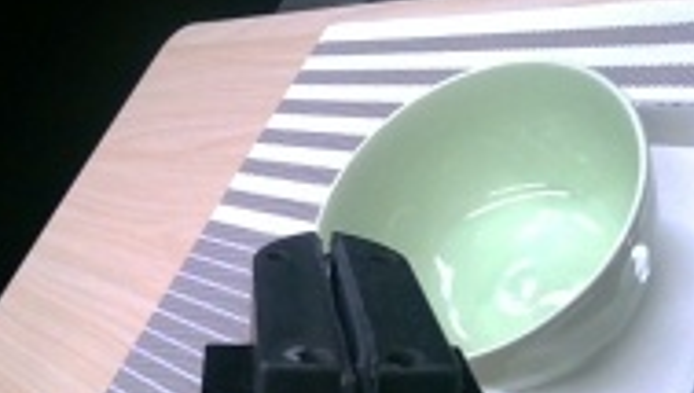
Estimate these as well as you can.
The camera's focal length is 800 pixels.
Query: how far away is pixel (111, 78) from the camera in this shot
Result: 129.9 cm
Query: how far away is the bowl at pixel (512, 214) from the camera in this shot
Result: 32.9 cm
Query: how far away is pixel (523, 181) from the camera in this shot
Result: 32.7 cm
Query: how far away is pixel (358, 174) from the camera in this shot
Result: 31.9 cm
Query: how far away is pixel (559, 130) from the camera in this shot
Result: 30.5 cm
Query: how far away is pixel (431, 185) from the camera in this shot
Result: 33.0 cm
